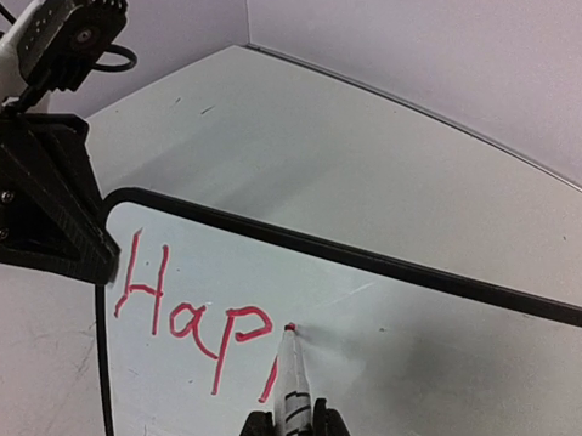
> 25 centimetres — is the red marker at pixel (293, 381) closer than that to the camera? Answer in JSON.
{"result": true}
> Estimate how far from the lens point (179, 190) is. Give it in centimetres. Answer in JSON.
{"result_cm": 46.0}
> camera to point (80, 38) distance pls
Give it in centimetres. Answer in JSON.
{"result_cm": 15.9}
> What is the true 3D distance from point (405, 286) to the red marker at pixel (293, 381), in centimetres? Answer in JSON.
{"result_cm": 4.7}
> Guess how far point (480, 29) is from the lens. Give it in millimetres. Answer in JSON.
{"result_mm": 466}
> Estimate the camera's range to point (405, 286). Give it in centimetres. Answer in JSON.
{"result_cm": 12.8}
